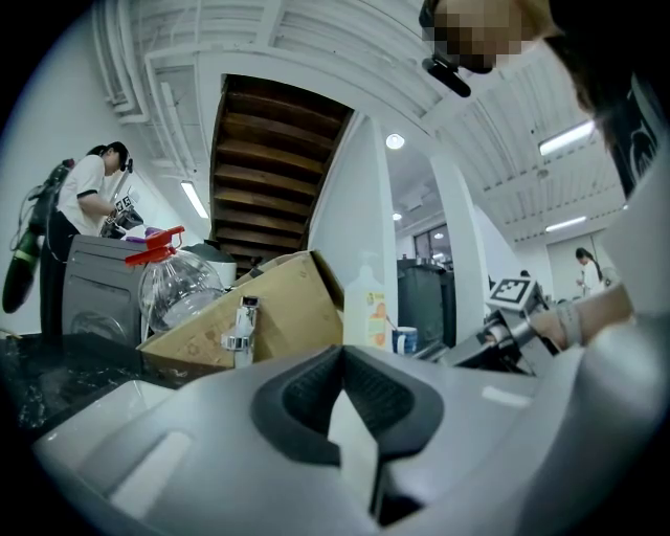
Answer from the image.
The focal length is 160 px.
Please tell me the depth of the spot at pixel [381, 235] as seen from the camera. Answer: Roughly 89.2 cm.
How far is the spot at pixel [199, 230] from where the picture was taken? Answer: Roughly 290.3 cm.
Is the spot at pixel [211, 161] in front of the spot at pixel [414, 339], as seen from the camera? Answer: No.
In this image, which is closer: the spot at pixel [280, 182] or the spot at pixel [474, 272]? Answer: The spot at pixel [474, 272].
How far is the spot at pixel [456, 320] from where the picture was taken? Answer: Roughly 113.7 cm.
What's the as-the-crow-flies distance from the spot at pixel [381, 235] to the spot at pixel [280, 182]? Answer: Roughly 142.6 cm.
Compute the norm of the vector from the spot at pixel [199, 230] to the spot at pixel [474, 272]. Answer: Roughly 478.0 cm.
